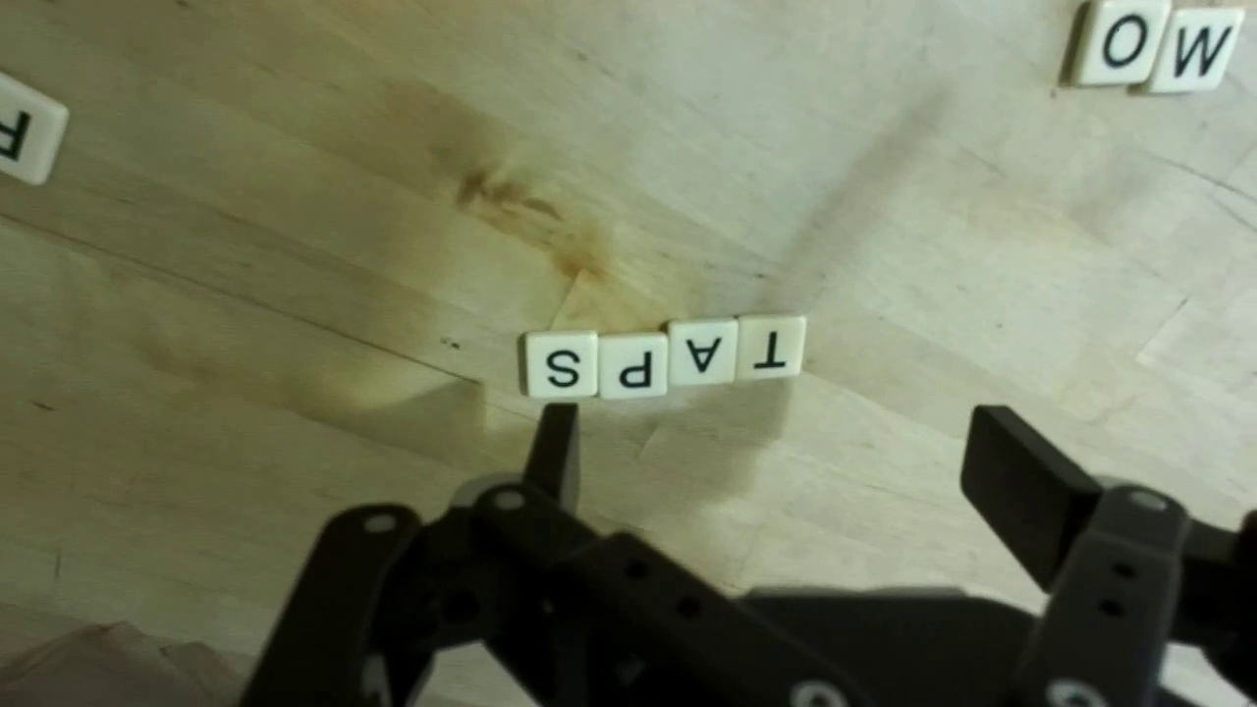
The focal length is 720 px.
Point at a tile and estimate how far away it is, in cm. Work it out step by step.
Position in the image: (700, 337)
Edge pixels: (669, 352), (736, 350)
Apparent size = √((736 − 669)² + (352 − 350)²) = 67 px
Actual size ≈ 1.8 cm
Depth = focal length × actual size ÷ apparent size = 720 × 1.8 ÷ 67 = 19.3 cm
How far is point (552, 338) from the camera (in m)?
0.19
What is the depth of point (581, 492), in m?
0.22
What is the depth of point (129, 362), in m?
0.18
